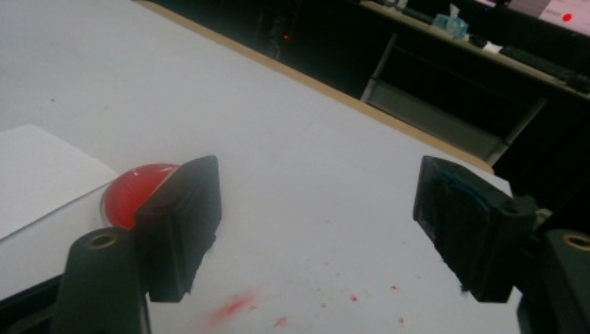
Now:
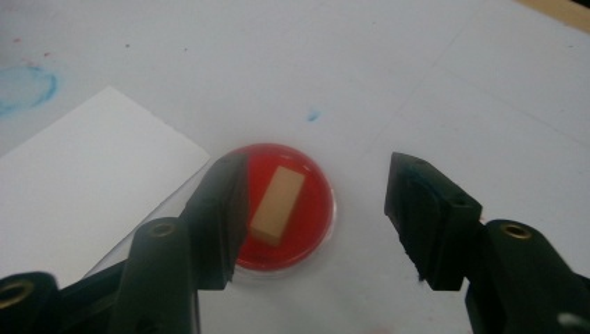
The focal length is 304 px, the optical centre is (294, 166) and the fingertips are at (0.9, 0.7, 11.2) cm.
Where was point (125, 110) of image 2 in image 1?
[43, 140]
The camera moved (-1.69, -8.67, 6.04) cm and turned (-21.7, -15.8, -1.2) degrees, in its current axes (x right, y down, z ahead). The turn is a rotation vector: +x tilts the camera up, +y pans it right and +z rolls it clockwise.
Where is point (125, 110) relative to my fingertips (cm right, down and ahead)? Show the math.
In image 1: (43, 140)
Lens distortion: small
With the camera's turn undone = (43, 140) rotated by (21.7, 15.8, 1.2) degrees = (145, 25)
Disparity in y = 25 − 110 = -85 px
Pixels from centre = 25 − 166 = -141 px
Depth = (focal length × move down − pixels from centre × move ahead) ÷ disparity = (304 × (-8.67) − (-141) × 6.04) ÷ (-85) = (-2635.68 − (-851.64)) ÷ (-85) = -1784.04 ÷ (-85) = 21.0 cm
Right of the camera = (x − centre x) × depth ÷ focal length = (125 − 294) × 21.0 ÷ 304 = -11.7 cm
Down from the camera = (y − centre y) × depth ÷ focal length = (110 − 166) × 21.0 ÷ 304 = -3.9 cm
From the fingertips = (right, down, depth) − fingertips = (-11.7, -3.9, 21.0) − (0.9, 0.7, 11.2) = (-12.6, -4.6, 9.8) cm
Between the fingers? no
